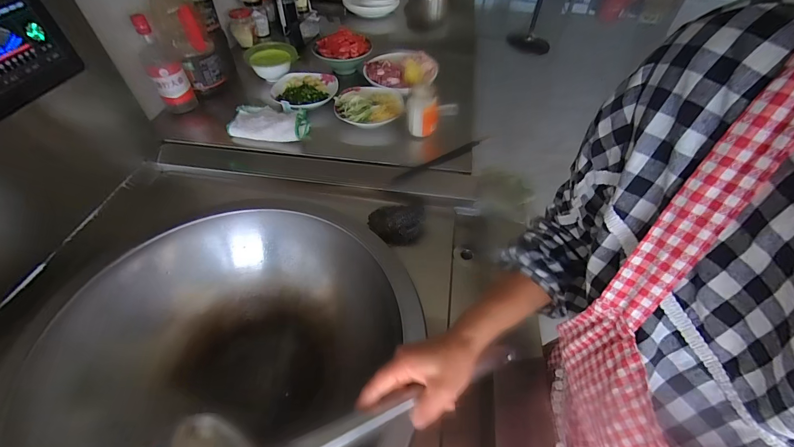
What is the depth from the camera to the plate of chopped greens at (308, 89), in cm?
90.8
